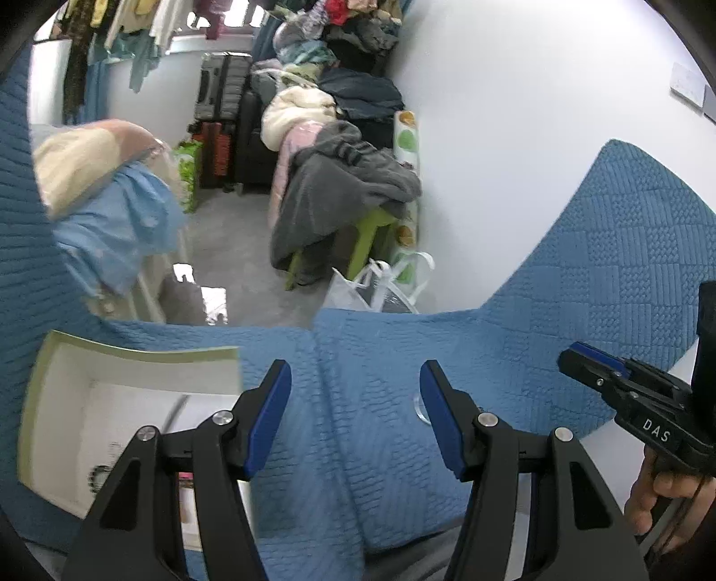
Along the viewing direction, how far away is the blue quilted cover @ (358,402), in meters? 0.336 meters.
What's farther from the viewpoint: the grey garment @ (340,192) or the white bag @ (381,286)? The grey garment.
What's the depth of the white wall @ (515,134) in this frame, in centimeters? 51.9 centimeters.
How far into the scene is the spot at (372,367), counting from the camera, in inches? 15.1 inches.
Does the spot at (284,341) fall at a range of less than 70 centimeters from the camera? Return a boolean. True
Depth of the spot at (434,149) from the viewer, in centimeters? 84.7 centimeters.
